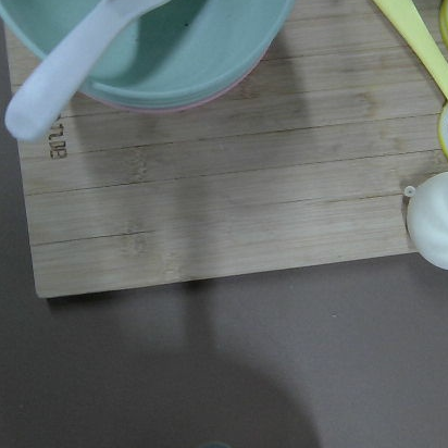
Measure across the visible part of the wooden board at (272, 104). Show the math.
Real span ≈ 24.1 cm
Opposite edges: (55, 132), (434, 84)
Span in pixels = √((434 - 55)² + (132 - 84)²) = 382 px
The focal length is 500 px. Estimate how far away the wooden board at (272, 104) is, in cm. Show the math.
Depth = focal length · real span / span in pixels = 500 · 24.1 / 382 = 31.5 cm
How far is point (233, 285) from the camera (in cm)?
32.2
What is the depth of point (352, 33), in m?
0.320
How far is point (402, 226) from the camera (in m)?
0.322
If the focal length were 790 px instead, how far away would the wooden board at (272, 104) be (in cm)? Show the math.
Depth = focal length · real span / span in pixels = 790 · 24.1 / 382 = 49.8 cm
